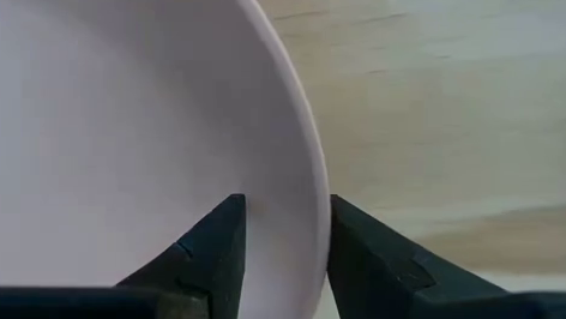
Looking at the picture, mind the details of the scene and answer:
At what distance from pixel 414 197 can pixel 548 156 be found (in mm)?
41

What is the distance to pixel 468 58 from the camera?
0.107 m

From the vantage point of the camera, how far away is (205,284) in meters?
0.059

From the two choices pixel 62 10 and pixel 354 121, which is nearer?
pixel 62 10

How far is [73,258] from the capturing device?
0.125 metres

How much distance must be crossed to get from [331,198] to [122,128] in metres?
0.061

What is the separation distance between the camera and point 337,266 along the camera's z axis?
9.1cm

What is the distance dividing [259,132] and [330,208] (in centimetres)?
2.7

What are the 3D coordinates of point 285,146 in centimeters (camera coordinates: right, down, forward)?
(0.1, -0.3, 10.3)

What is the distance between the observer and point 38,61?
0.321ft

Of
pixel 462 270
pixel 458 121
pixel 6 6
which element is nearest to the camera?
pixel 462 270

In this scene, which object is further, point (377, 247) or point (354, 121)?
point (354, 121)

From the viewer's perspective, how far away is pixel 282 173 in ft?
0.350

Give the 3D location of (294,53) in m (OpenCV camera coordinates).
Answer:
(0.003, -0.028, 0.102)

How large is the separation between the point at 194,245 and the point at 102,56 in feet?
0.194

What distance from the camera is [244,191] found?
112mm

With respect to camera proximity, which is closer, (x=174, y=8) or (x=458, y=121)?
(x=174, y=8)

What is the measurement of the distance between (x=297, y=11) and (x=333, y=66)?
18 mm

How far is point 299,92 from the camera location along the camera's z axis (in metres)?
0.098

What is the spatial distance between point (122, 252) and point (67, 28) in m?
0.071

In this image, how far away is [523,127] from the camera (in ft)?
0.387

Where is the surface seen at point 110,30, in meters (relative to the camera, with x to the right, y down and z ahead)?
(-0.044, -0.033, 0.095)

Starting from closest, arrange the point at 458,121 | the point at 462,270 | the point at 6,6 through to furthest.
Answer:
the point at 462,270
the point at 6,6
the point at 458,121
